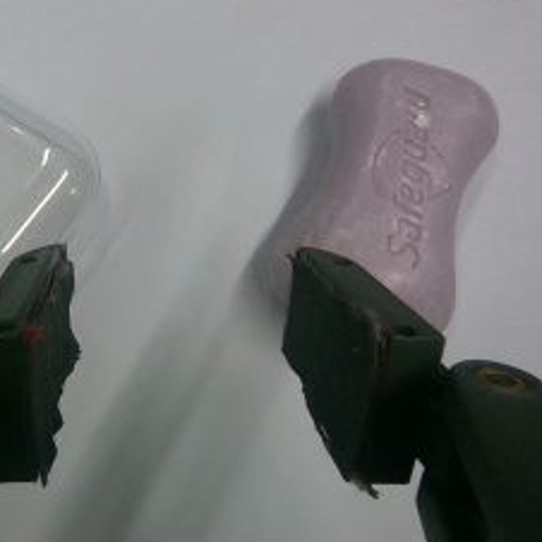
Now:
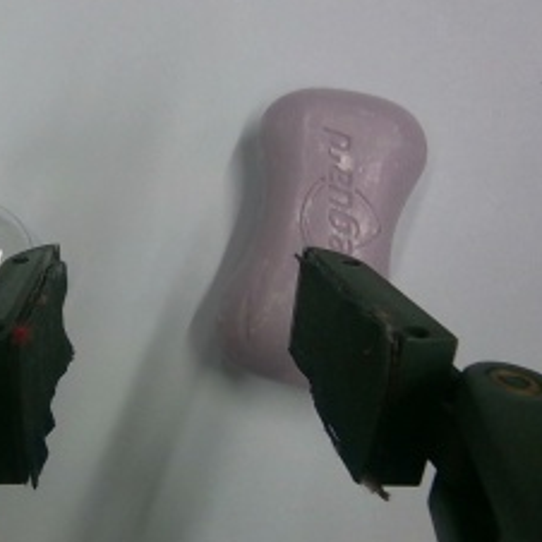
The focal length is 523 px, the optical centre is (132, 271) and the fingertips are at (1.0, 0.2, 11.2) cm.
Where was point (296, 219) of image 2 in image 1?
[369, 165]
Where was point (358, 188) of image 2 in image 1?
[433, 144]
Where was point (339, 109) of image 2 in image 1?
[419, 74]
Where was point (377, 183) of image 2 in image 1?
[452, 142]
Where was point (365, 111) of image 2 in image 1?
[445, 78]
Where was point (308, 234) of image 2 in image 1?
[380, 179]
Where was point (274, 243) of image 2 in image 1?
[344, 185]
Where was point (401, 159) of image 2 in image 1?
[477, 124]
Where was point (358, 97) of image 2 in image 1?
[438, 69]
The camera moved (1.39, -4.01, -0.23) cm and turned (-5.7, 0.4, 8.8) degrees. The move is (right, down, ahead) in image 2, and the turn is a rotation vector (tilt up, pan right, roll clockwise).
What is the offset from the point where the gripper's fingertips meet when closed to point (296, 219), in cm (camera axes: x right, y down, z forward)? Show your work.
Match in image 1: (369, 165)
Lens distortion: small
With the camera's turn undone = (369, 165) rotated by (5.7, -0.4, -8.8) degrees = (348, 74)
Parallax in y = 74 − 219 = -145 px
Pixels from centre = 74 − 271 = -197 px
Depth = (focal length × move down − pixels from centre × move ahead) ÷ parallax = (523 × (-4.01) − (-197) × (-0.23)) ÷ (-145) = (-2097.23 − 45.31) ÷ (-145) = -2142.54 ÷ (-145) = 14.8 cm
Right of the camera = (x − centre x) × depth ÷ focal length = (296 − 132) × 14.8 ÷ 523 = 4.6 cm
Down from the camera = (y − centre y) × depth ÷ focal length = (219 − 271) × 14.8 ÷ 523 = -1.5 cm
From the fingertips = (right, down, depth) − fingertips = (4.6, -1.5, 14.8) − (1.0, 0.2, 11.2) = (3.6, -1.7, 3.6) cm
Between the fingers? no
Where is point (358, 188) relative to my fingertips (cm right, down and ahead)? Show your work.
Match in image 1: (433, 144)
Lens distortion: small
With the camera's turn undone = (433, 144) rotated by (5.7, -0.4, -8.8) degrees = (411, 42)
Parallax in y = 42 − 188 = -146 px
Pixels from centre = 42 − 271 = -229 px
Depth = (focal length × move down − pixels from centre × move ahead) ÷ parallax = (523 × (-4.01) − (-229) × (-0.23)) ÷ (-146) = (-2097.23 − 52.67) ÷ (-146) = -2149.9 ÷ (-146) = 14.7 cm
Right of the camera = (x − centre x) × depth ÷ focal length = (358 − 132) × 14.7 ÷ 523 = 6.4 cm
Down from the camera = (y − centre y) × depth ÷ focal length = (188 − 271) × 14.7 ÷ 523 = -2.3 cm
From the fingertips = (right, down, depth) − fingertips = (6.4, -2.3, 14.7) − (1.0, 0.2, 11.2) = (5.4, -2.5, 3.5) cm
Between the fingers? no
